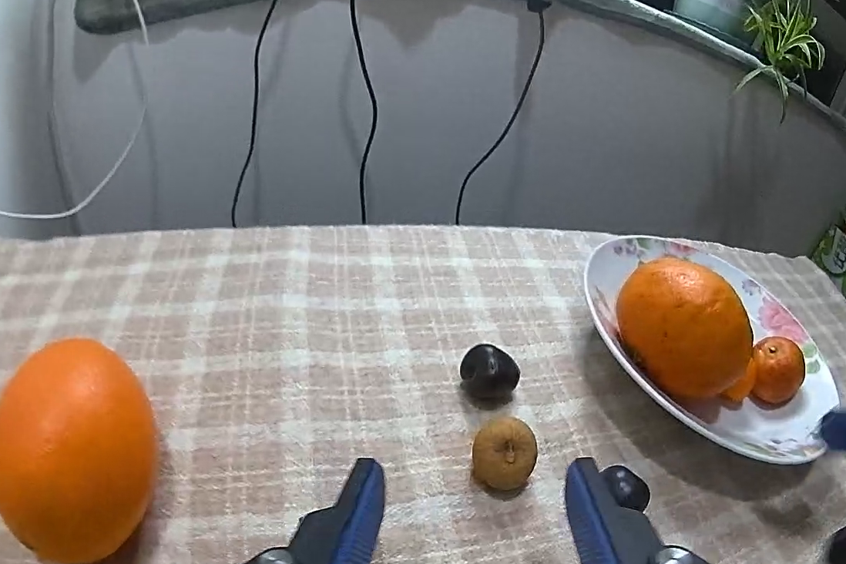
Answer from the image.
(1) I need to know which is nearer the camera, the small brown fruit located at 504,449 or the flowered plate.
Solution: The small brown fruit
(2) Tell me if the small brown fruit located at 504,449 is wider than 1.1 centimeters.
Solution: Yes
